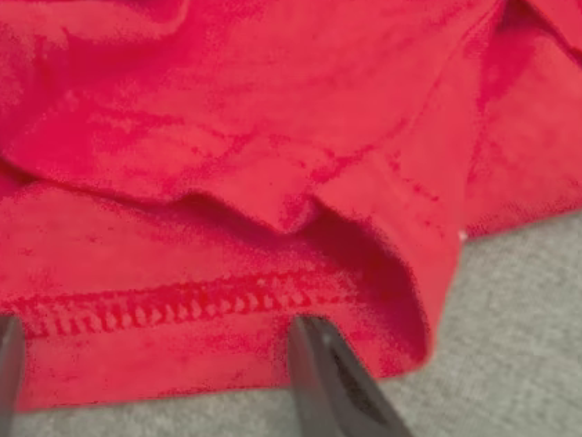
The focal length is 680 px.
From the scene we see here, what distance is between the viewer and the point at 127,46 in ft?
0.366

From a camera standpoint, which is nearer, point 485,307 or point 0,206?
point 0,206

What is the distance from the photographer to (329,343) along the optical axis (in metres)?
0.097

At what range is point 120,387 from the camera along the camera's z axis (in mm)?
92

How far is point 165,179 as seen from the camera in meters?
0.102

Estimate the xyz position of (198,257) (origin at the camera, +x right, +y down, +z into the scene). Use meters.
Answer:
(-0.014, 0.006, 0.102)

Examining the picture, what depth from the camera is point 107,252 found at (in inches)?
3.82

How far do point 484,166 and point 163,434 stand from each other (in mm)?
72

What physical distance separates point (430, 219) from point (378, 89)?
25 millimetres

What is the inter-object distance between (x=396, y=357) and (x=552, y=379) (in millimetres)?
27

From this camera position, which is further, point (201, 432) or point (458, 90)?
point (458, 90)

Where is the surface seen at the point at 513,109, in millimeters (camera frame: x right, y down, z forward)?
(38, -19, 134)

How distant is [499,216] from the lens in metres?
0.126

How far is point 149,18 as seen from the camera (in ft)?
0.386

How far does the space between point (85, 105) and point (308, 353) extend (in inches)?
2.07

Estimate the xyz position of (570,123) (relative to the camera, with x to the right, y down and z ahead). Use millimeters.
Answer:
(48, -16, 135)

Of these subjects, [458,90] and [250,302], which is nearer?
[250,302]

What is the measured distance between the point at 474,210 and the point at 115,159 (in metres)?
0.061

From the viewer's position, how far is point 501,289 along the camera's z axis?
4.83 inches

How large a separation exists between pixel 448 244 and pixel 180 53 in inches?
2.17

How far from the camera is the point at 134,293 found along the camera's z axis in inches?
3.77
